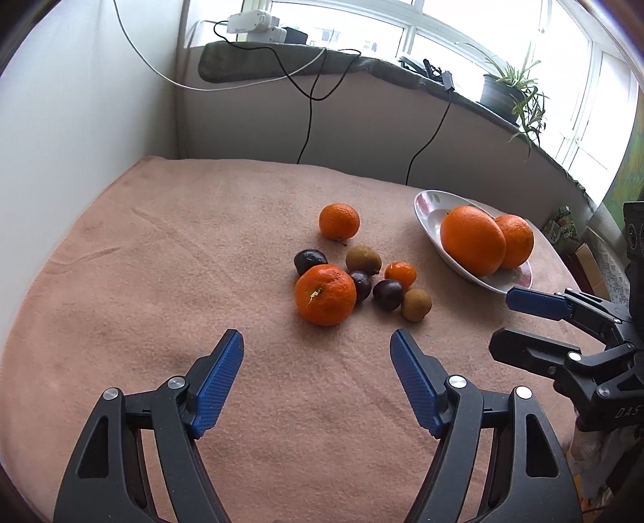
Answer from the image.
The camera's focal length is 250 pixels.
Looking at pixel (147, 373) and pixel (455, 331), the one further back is pixel (455, 331).
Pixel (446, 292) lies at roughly 0.214 m from the camera.
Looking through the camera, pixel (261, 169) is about 0.311 m away.
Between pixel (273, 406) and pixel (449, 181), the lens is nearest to pixel (273, 406).
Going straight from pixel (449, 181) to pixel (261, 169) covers 0.456 m.
